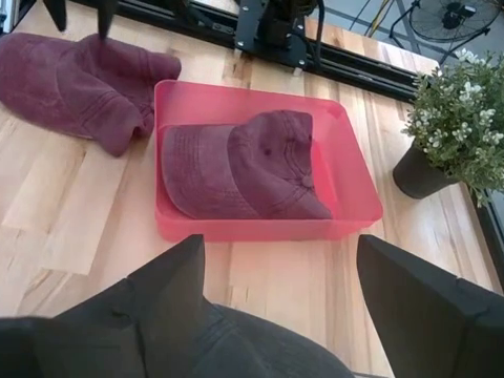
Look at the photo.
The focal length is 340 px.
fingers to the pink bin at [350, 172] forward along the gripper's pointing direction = 32.2 centimetres
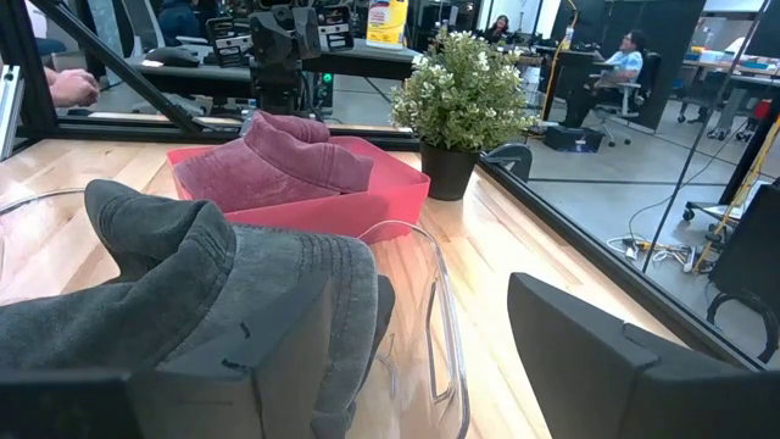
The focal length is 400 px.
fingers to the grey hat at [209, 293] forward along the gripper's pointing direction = 6.2 centimetres
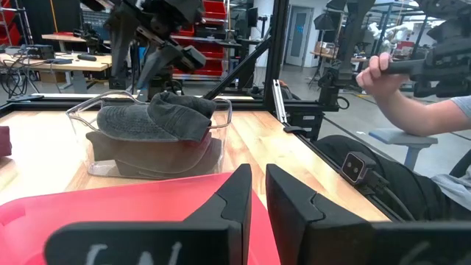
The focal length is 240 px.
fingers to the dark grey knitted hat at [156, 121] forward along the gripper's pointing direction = 25.7 centimetres
